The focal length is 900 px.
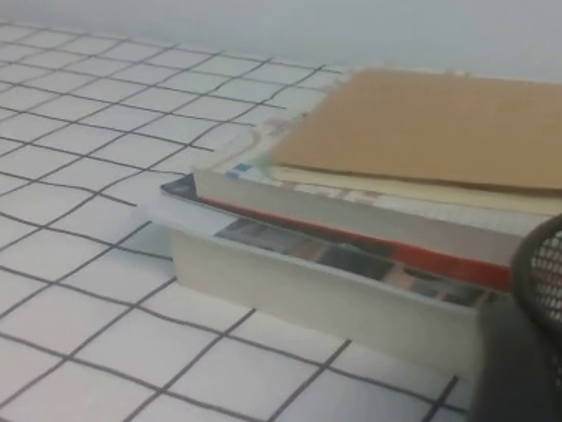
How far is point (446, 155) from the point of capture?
37.9 centimetres

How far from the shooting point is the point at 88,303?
16.29 inches

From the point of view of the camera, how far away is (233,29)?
29.29 inches

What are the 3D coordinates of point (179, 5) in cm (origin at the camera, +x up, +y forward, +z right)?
(17.3, 76.2, -8.5)

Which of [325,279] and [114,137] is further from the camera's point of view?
[114,137]

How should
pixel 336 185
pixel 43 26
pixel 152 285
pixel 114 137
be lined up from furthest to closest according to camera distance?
pixel 43 26 > pixel 114 137 > pixel 152 285 > pixel 336 185

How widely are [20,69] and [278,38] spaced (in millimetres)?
212

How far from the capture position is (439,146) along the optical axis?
1.274 feet

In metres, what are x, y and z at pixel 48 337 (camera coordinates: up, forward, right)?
(-0.054, 0.391, -0.098)

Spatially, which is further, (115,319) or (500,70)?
(500,70)

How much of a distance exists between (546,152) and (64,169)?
1.003 feet

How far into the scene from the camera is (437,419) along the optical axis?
32.1 centimetres

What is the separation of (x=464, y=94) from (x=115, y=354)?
0.210 m

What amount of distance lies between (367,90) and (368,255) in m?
0.137

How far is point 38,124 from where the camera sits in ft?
2.071

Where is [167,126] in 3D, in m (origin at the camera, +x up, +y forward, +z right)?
(0.058, 0.614, -0.076)

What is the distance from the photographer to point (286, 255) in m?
0.364

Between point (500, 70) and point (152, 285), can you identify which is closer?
point (152, 285)

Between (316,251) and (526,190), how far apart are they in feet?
0.285

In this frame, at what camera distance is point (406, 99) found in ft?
1.466

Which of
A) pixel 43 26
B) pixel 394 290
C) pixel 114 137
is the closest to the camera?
pixel 394 290

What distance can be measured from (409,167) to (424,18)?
1.008ft

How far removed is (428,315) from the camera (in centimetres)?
33.3
